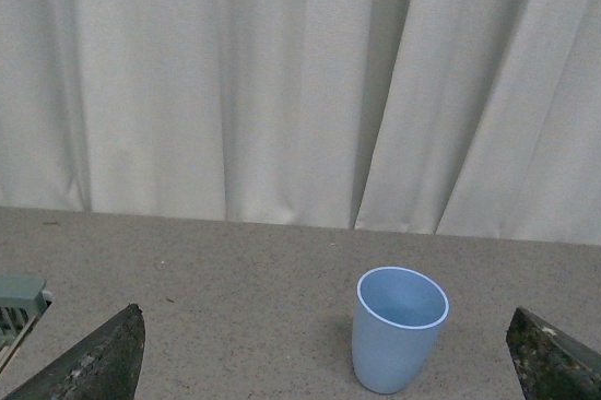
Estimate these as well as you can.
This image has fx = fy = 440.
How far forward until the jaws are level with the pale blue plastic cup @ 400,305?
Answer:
Around 26.3 cm
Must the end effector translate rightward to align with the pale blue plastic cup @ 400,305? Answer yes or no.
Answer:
Yes
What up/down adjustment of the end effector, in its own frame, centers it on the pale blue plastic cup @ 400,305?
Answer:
20.0 cm down
